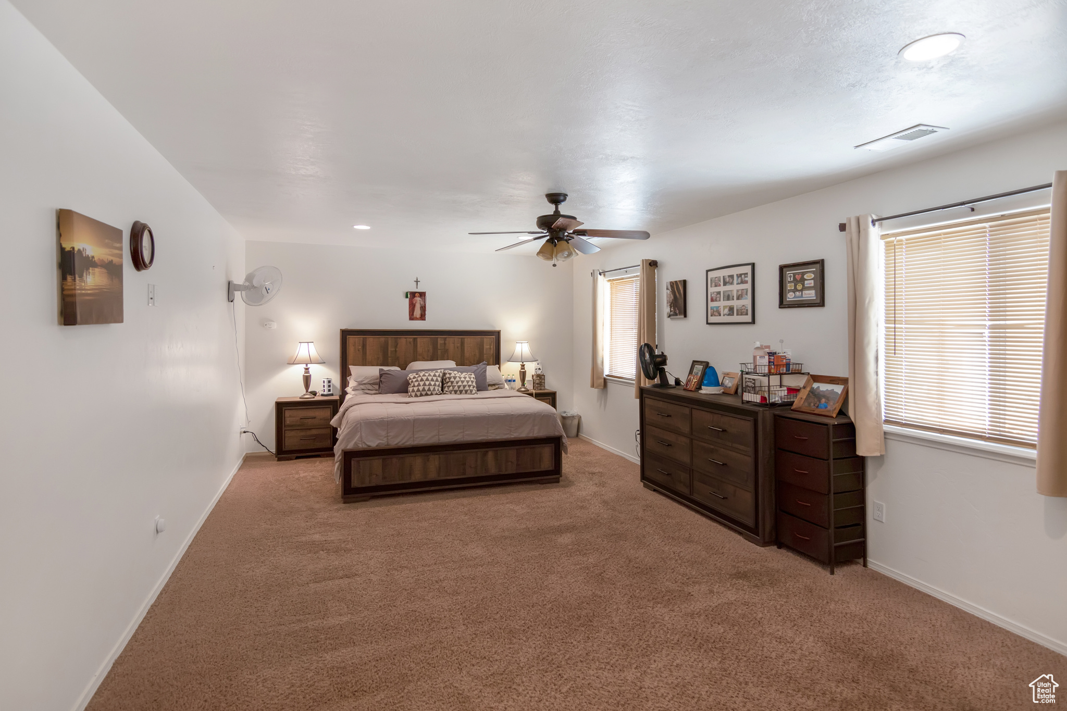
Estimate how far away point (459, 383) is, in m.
5.793
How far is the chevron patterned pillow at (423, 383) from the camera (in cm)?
564.1
